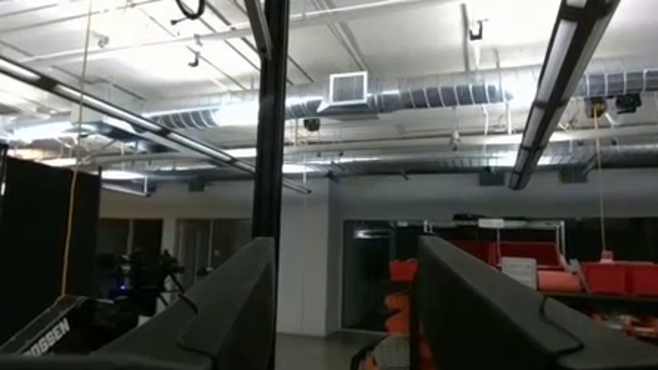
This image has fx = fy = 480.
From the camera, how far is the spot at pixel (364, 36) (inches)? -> 148.0 inches.
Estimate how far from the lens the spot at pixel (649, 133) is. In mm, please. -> 4693 millimeters.
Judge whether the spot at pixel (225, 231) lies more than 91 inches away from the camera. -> Yep.
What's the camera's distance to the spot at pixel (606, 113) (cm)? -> 478.0 centimeters.
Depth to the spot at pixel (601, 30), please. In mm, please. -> 2102 millimeters.
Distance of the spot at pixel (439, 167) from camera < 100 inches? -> Nope.
